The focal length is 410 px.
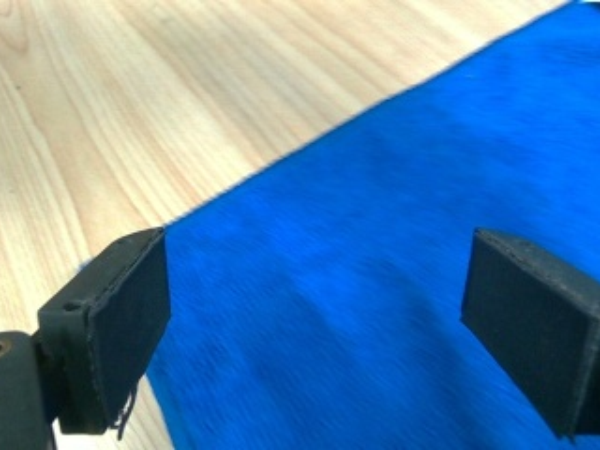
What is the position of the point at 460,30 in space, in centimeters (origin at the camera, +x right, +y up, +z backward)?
(7.6, 9.2, -19.6)

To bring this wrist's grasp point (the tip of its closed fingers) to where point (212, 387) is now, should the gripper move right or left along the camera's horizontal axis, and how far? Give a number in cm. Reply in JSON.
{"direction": "left", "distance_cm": 3.0}

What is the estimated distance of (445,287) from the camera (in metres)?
0.13

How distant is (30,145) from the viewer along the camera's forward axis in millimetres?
174

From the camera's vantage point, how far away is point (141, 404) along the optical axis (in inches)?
4.73

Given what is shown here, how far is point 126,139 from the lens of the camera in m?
0.17

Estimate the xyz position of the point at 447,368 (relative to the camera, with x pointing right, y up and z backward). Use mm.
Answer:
(42, -41, -118)

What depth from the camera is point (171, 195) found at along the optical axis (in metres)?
0.16

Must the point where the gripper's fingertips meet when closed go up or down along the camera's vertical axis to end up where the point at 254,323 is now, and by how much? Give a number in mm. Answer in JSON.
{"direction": "down", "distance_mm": 25}

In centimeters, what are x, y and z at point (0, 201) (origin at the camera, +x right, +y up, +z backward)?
(-12.2, 1.0, -16.0)

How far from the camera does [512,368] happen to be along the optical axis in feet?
0.27

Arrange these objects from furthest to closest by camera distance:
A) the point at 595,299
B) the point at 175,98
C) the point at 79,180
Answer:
the point at 175,98 > the point at 79,180 > the point at 595,299

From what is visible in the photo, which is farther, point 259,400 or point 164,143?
point 164,143

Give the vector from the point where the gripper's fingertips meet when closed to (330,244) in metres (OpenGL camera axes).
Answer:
(0.007, 0.000, -0.028)

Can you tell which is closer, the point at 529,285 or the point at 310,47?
the point at 529,285

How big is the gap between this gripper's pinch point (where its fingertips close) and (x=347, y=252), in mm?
29

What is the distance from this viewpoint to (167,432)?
11.6 centimetres

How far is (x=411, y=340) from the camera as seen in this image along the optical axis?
123 mm

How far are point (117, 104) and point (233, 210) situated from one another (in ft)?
0.28

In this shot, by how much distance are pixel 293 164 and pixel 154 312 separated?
0.296 feet

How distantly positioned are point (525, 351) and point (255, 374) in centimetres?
7.3

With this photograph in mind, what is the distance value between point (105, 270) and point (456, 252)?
0.11 metres

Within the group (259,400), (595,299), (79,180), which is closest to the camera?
(595,299)

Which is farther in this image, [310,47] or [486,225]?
[310,47]

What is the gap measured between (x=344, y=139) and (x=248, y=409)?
105mm

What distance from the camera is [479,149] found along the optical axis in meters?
0.16

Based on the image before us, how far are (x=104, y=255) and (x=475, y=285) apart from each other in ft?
0.26
